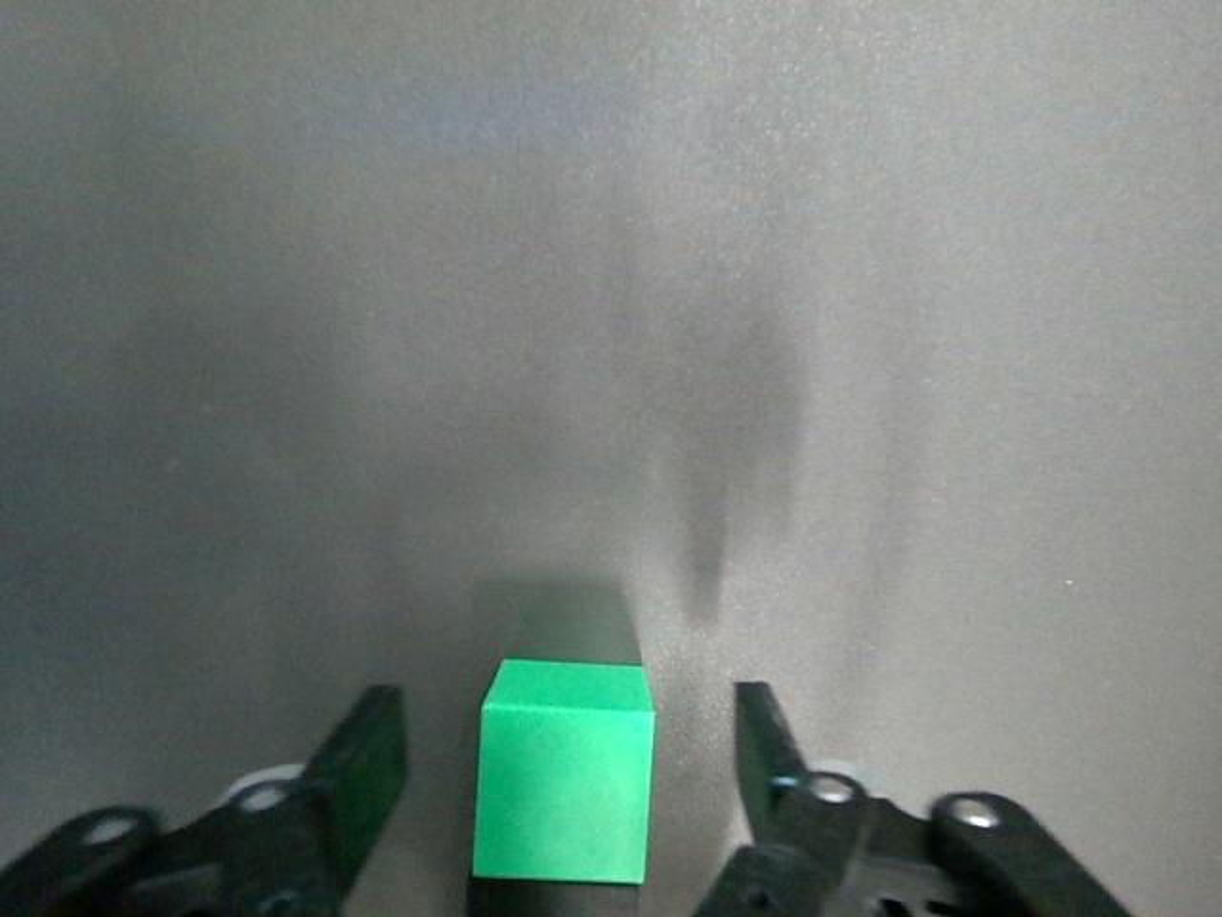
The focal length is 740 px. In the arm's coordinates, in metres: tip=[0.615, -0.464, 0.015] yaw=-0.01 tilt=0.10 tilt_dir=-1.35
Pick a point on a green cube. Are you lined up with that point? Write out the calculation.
Green cube: at (566, 726)
Spot straight below the gripper: (570, 746)
Error right in the image ≈ 0.001 m
Error up in the image ≈ 0.022 m
Image right, in the arm's axes = (cos(yaw), sin(yaw)) = (cos(-0.01), sin(-0.01)) = (1.000, -0.010)
Image up, in the arm's axes = (-sin(yaw), cos(yaw)) = (0.010, 1.000)
Move = error right * image right + error up * image up = 0.001 * (1.000, -0.010) + 0.022 * (0.010, 1.000) = (0.001, 0.022) m
Target = tip + move = (0.615, -0.464) + (0.001, 0.022) = (0.616, -0.442) m
Distance to move = sqrt(0.001^2 + 0.022^2) = 0.022 m
Lined up (within 0.02 m)? 0.022 >= 0.02, so no
